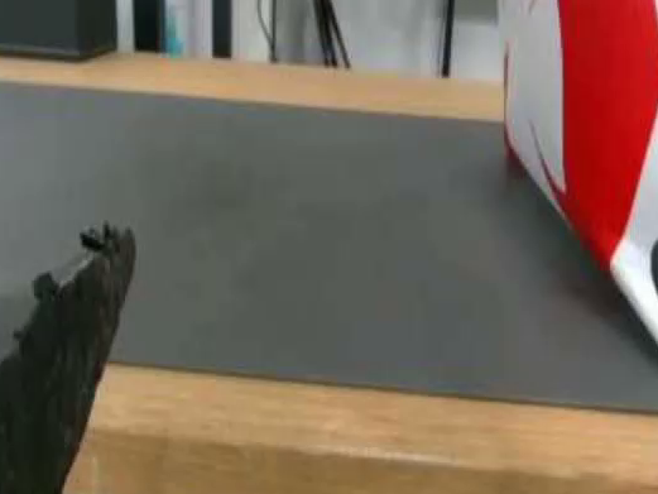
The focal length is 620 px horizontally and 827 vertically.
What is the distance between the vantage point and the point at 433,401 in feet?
0.69

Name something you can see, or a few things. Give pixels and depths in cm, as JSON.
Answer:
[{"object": "mat", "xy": [236, 201], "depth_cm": 36.8}]

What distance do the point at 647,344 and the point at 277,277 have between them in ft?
0.53

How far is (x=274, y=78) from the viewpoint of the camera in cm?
71.3

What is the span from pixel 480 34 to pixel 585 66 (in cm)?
278.2

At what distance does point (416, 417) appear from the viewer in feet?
0.67

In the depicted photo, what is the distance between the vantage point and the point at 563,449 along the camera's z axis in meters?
0.19

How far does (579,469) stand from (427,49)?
287.3 cm

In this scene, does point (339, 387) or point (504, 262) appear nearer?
point (339, 387)

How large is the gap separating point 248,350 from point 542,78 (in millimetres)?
179

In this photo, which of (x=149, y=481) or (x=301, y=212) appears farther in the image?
(x=301, y=212)

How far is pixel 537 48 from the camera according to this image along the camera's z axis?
0.994ft

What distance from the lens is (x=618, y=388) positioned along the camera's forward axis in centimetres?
22.0

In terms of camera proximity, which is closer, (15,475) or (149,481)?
(15,475)

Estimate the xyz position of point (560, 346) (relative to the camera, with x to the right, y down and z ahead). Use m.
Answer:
(0.093, 0.030, 0.244)

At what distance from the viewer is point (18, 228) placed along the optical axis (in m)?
0.32

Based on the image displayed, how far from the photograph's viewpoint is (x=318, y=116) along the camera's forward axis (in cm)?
56.2

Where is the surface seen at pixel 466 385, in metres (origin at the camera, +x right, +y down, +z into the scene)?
(0.049, 0.037, 0.218)
